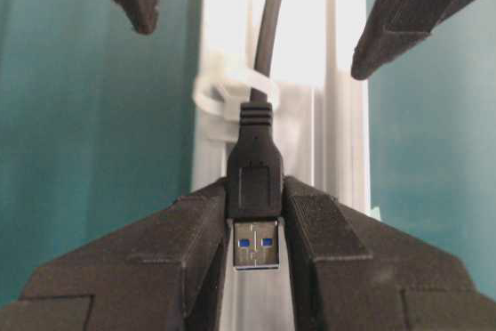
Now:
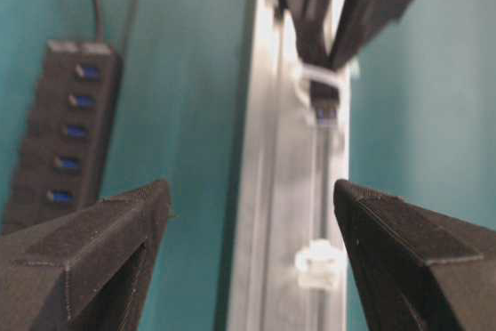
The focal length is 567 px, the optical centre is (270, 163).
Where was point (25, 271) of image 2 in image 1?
on the gripper
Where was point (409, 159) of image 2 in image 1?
out of view
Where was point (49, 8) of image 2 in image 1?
out of view
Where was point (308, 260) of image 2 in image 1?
out of view
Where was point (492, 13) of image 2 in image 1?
out of view
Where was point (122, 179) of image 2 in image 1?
out of view
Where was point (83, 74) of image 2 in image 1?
out of view
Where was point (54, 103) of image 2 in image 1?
out of view
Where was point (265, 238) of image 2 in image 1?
out of view
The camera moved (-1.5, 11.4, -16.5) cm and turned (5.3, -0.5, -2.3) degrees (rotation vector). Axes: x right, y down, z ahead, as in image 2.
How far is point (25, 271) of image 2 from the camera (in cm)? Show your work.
Same point in image 1: it moves with the camera, so can't triangulate
Depth ≈ 8.5 cm
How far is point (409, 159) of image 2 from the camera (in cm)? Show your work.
Same point in image 1: out of view, so can't triangulate
Depth ≈ 34.9 cm
